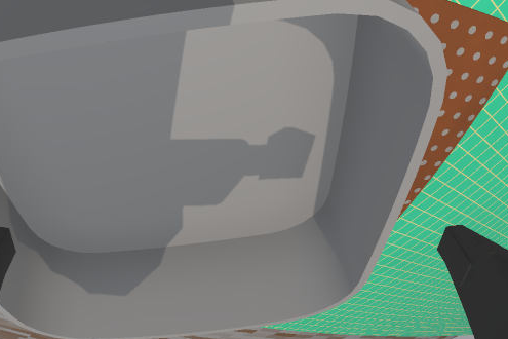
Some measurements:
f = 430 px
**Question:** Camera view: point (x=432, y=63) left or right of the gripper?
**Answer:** Right.

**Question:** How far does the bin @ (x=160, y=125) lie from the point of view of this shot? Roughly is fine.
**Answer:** 21 centimeters.

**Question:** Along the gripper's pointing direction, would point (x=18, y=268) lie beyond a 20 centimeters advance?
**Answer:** No.

